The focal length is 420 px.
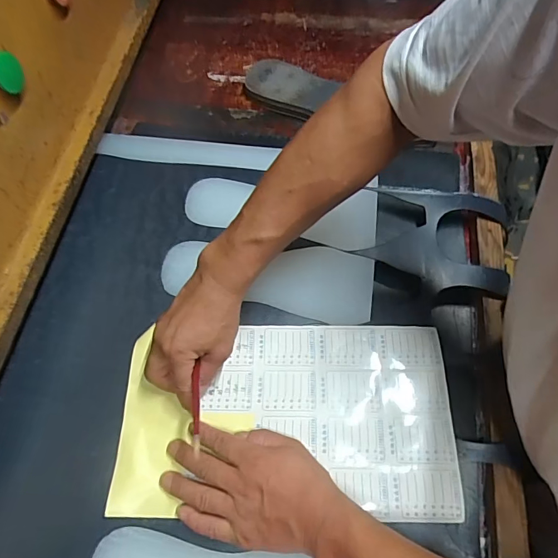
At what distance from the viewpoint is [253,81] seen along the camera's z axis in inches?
27.45

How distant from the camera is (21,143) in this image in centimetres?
48.5

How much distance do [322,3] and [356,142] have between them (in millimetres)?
665

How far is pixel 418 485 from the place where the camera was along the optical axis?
1.394ft

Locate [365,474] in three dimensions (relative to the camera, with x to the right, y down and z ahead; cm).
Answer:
(8.9, 20.0, 43.2)

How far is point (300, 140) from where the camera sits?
0.38 meters

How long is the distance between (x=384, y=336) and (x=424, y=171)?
0.925ft

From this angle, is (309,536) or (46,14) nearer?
(309,536)

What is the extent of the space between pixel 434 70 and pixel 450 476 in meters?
0.38

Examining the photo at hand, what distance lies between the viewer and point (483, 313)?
51.9 centimetres

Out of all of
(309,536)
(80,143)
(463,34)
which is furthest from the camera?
(80,143)

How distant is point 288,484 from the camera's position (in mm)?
383

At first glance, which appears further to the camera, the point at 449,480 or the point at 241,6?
the point at 241,6

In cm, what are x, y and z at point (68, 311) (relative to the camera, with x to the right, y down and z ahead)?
(-26.4, 4.0, 52.9)

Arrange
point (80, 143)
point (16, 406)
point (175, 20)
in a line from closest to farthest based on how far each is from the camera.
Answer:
point (16, 406)
point (80, 143)
point (175, 20)

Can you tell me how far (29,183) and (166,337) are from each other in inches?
10.72

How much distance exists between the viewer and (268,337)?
19.56 inches

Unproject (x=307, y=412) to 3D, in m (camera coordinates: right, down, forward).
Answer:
(0.031, 0.145, 0.456)

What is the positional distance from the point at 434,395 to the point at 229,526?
0.25 meters

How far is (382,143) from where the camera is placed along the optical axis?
0.36m

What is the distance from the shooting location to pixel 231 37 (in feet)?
2.63

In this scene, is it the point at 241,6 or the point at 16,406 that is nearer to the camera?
the point at 16,406

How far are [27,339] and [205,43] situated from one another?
620 millimetres
